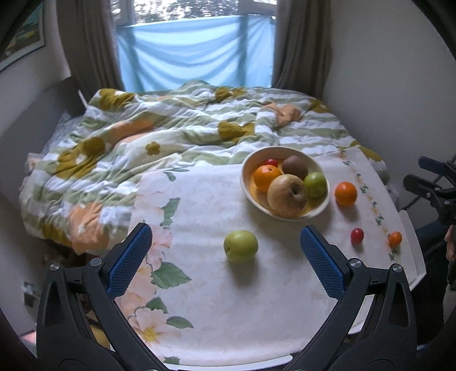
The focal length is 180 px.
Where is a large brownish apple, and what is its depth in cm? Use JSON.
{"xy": [287, 195], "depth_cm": 26.3}
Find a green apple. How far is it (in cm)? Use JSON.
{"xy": [239, 244], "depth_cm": 24.5}
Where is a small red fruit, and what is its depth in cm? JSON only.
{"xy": [356, 236], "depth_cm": 26.2}
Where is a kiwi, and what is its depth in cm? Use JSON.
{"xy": [293, 165], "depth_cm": 35.9}
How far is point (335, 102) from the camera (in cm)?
109.5
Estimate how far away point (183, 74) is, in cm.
129.3
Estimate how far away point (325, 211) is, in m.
0.329
